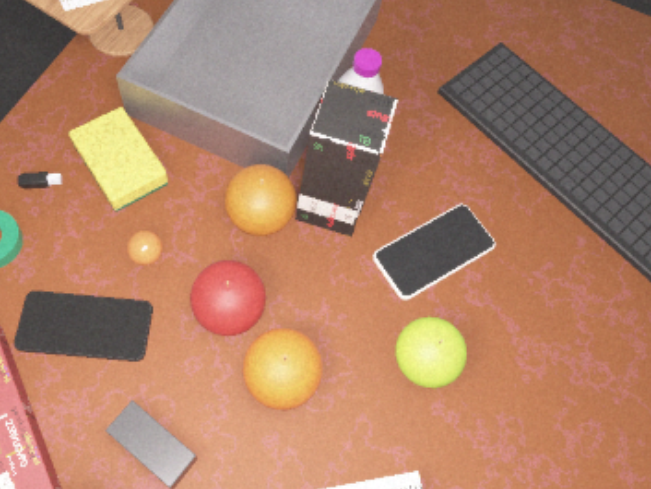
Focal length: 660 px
The bin at 251,48 has a depth from the camera of 902 millimetres.
The nearer to the camera, of the spot at pixel 224,238 and the spot at pixel 297,401, is the spot at pixel 297,401.
As the crow flies, the spot at pixel 47,303 to the bin at 251,48 is 435 millimetres.
The spot at pixel 471,417 sits 736 millimetres from the camera.
